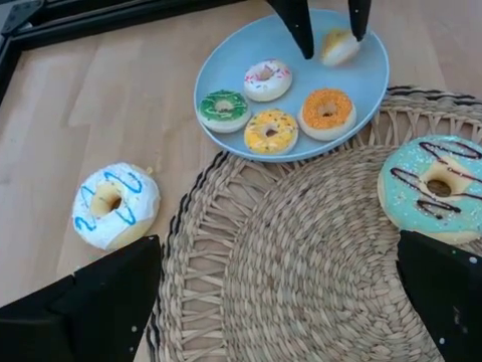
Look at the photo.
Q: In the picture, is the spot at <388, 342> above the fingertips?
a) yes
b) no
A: b
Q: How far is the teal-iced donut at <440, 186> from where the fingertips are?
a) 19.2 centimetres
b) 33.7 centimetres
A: a
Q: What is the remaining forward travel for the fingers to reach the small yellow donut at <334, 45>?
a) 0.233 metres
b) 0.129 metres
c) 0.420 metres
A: a
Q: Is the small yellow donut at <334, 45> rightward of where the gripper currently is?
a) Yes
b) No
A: a
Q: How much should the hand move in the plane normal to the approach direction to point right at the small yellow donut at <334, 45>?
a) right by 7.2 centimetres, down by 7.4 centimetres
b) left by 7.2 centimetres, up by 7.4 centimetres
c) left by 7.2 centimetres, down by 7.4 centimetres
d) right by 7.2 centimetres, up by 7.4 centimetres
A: d
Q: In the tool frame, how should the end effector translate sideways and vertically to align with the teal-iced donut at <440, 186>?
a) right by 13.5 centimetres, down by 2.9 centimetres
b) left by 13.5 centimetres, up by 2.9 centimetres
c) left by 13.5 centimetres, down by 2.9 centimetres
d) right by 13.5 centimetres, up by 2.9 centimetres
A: a
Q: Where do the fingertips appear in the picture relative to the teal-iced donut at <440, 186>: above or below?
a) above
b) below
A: b
